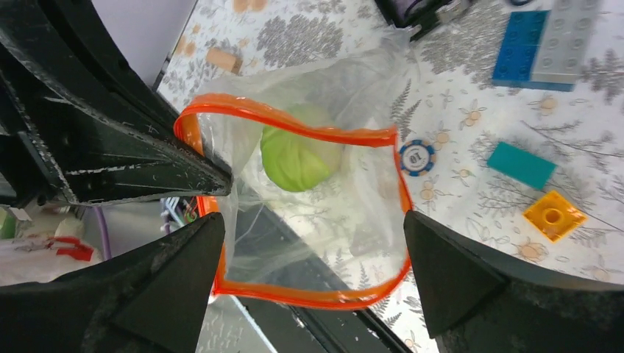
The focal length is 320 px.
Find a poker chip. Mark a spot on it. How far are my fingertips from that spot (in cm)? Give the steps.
Where the fingertips would meet: at (313, 219), depth ≈ 14.9 cm
Poker chip: at (416, 151), depth ≈ 34.2 cm
Forward = object depth - fingertip depth = 34.2 - 14.9 = 19.3 cm
Right of the fingertips ≈ 11.0 cm
Down from the fingertips ≈ -5.0 cm
Distance = √(forward² + right² + down²) = √(19.3² + 11.0² + (-5.0)²) = 22.8 cm
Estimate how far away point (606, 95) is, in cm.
26.3
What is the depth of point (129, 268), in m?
0.081
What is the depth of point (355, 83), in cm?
38.4
